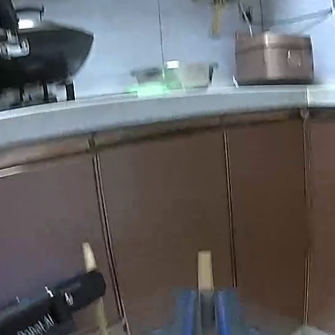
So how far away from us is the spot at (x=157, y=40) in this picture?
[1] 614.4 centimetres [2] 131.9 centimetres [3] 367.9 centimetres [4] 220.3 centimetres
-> [2]
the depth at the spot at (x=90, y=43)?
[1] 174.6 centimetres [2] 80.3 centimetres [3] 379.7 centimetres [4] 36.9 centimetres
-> [2]
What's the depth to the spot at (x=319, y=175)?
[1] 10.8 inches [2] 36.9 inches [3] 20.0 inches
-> [2]
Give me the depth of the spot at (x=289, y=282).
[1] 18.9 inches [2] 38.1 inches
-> [2]
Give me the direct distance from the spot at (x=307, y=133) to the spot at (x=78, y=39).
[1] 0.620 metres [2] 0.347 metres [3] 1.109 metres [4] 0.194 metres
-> [1]
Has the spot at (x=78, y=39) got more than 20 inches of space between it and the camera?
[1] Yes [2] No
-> [1]
